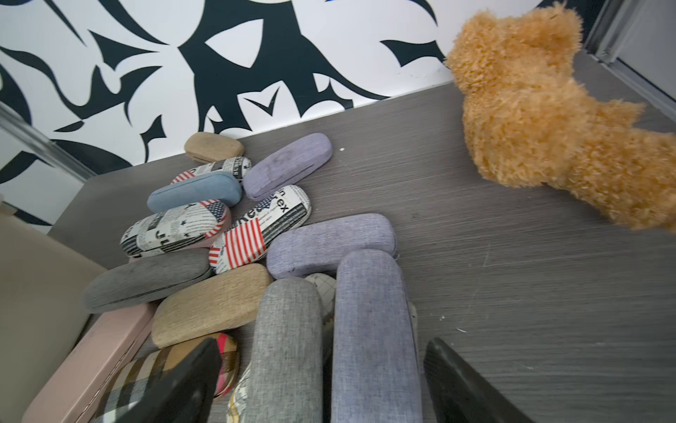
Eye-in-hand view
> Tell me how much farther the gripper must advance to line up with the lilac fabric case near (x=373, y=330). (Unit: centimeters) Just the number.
6.4
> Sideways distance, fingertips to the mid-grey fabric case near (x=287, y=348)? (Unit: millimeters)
left by 32
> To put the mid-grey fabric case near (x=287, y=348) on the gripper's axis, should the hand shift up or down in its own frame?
down
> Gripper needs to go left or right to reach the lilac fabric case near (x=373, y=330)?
right
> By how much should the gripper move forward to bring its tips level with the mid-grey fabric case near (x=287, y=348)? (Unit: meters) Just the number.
0.062
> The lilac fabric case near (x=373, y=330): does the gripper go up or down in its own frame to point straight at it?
down
